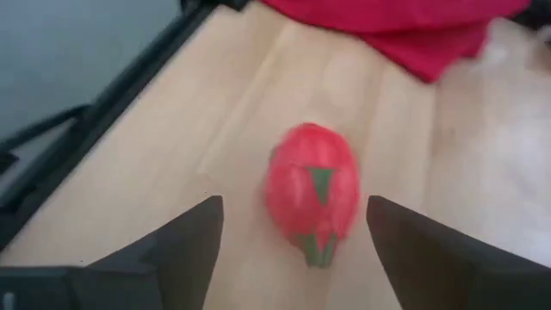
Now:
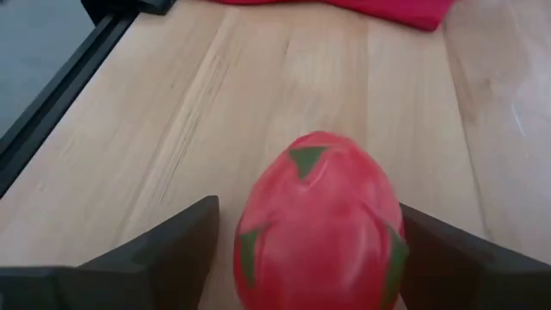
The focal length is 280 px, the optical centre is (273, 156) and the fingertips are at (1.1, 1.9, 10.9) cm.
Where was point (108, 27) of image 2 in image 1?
[196, 11]
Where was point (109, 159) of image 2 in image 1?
[194, 113]
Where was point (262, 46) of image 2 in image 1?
[308, 60]
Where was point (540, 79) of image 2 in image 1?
[485, 140]
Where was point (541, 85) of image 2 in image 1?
[484, 144]
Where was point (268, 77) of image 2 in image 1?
[309, 85]
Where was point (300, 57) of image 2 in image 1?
[335, 76]
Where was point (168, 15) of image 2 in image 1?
[242, 12]
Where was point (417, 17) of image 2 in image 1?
[422, 71]
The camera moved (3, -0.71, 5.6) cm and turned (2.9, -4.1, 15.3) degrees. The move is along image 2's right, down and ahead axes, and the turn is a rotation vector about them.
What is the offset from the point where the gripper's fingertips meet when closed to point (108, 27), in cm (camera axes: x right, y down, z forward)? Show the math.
In image 1: (196, 11)
Lens distortion: small
With the camera's turn undone = (196, 11) rotated by (-2.9, 4.1, -15.3) degrees = (186, 53)
Parallax in x = 186 − 108 = 78 px
Pixels from centre = 186 − 273 = -87 px
Depth = (focal length × move right − pixels from centre × move ahead) ÷ parallax = (280 × 3 − (-87) × 5.6) ÷ 78 = (840 − (-487.2)) ÷ 78 = 1327.2 ÷ 78 = 17.0 cm
Right of the camera = (x − centre x) × depth ÷ focal length = (108 − 273) × 17.0 ÷ 280 = -10.0 cm
Down from the camera = (y − centre y) × depth ÷ focal length = (27 − 156) × 17.0 ÷ 280 = -7.8 cm
Offset = (right, down, depth) − fingertips = (-10.0, -7.8, 17.0) − (1.1, 1.9, 10.9) = (-11.1, -9.7, 6.1) cm
Would closing now pinch that exact spot? no
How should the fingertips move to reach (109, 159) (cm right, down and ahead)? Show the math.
In image 1: (194, 113)
Lens distortion: small
With the camera's turn undone = (194, 113) rotated by (-2.9, 4.1, -15.3) degrees = (209, 147)
Parallax in x = 209 − 109 = 100 px
Pixels from centre = 209 − 273 = -64 px
Depth = (focal length × move right − pixels from centre × move ahead) ÷ parallax = (280 × 3 − (-64) × 5.6) ÷ 100 = (840 − (-358.4)) ÷ 100 = 1198.4 ÷ 100 = 12.0 cm
Right of the camera = (x − centre x) × depth ÷ focal length = (109 − 273) × 12.0 ÷ 280 = -7.0 cm
Down from the camera = (y − centre y) × depth ÷ focal length = (159 − 156) × 12.0 ÷ 280 = 0.1 cm
Offset = (right, down, depth) − fingertips = (-7.0, 0.1, 12.0) − (1.1, 1.9, 10.9) = (-8.1, -1.8, 1.1) cm
Would closing now pinch that exact spot? no
